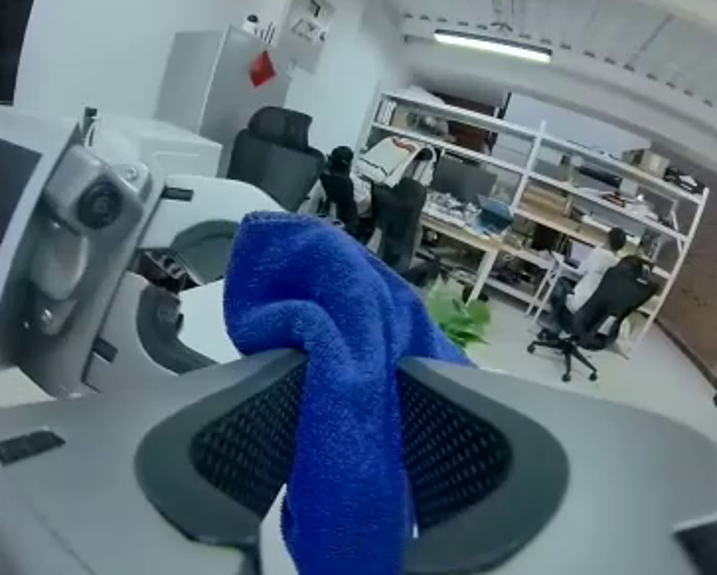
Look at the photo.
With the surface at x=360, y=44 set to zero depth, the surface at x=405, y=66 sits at 0.93 m.
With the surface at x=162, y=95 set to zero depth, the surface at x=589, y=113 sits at 1.38 m.
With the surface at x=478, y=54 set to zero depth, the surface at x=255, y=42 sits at -1.65 m.
